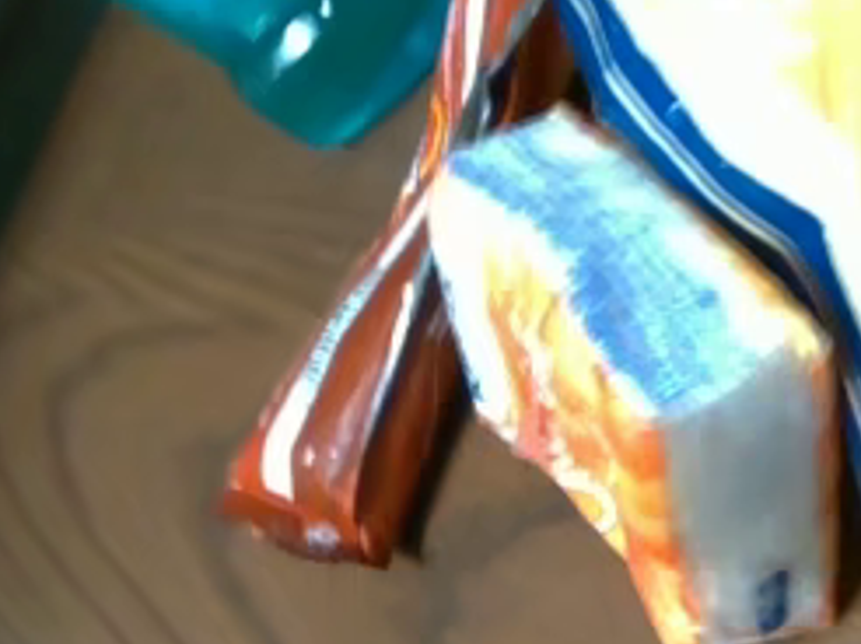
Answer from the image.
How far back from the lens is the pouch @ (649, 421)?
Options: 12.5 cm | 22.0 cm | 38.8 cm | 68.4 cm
12.5 cm

